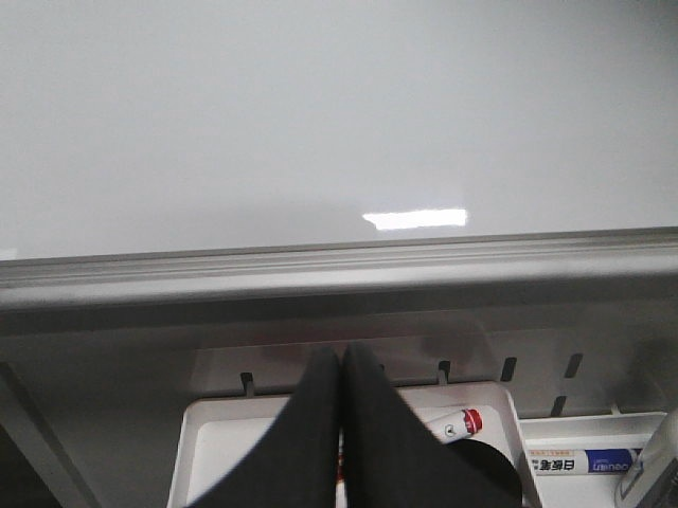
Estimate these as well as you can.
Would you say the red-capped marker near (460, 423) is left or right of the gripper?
Right, as far as I can tell.
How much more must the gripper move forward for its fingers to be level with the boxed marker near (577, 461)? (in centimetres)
16 cm forward.
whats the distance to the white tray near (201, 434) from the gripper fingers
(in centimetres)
approx 23 cm
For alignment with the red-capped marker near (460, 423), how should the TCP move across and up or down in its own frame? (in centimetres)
You'd move 7 cm right and 14 cm down.
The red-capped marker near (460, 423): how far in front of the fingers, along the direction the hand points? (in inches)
Roughly 6 in.
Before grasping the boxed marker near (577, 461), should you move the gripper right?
Yes.
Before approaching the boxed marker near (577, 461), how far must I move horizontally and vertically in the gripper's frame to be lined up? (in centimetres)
It's 15 cm right and 18 cm down in the gripper's frame.
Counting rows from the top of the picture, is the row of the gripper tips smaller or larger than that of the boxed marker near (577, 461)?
The row number is smaller for the gripper tips.
